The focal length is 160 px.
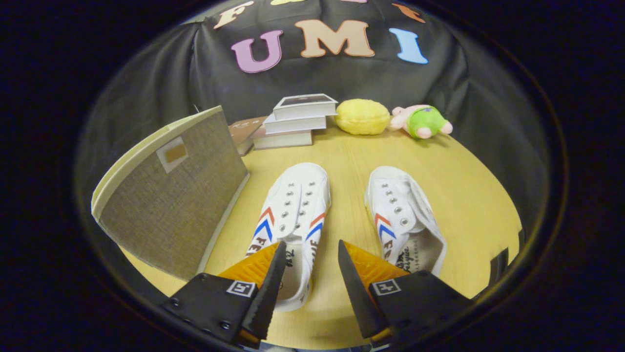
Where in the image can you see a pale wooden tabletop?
(469, 196)

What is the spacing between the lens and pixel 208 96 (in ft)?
2.247

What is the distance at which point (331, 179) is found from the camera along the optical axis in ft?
0.981

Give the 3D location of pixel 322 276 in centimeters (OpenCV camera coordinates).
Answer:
(0.6, 12.2, 15.1)

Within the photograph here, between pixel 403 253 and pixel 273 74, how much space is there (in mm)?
993

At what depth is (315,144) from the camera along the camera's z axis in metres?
0.434

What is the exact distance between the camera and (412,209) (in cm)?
15.8

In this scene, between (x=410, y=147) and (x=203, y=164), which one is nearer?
(x=203, y=164)

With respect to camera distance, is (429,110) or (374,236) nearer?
(374,236)

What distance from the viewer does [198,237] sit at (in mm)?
165

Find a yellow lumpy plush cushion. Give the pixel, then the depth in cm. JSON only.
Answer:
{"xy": [362, 116], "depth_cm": 39.6}

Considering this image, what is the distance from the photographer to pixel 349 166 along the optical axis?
332 millimetres

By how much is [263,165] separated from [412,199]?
1.023ft

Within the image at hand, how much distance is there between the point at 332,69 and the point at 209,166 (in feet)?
2.668

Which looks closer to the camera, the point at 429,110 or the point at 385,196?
the point at 385,196

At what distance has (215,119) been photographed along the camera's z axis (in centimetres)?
20.0

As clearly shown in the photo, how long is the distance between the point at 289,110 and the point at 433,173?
15.50 inches

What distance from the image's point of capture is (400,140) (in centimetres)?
42.4

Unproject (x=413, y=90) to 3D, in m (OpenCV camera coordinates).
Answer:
(0.518, -0.568, 0.606)
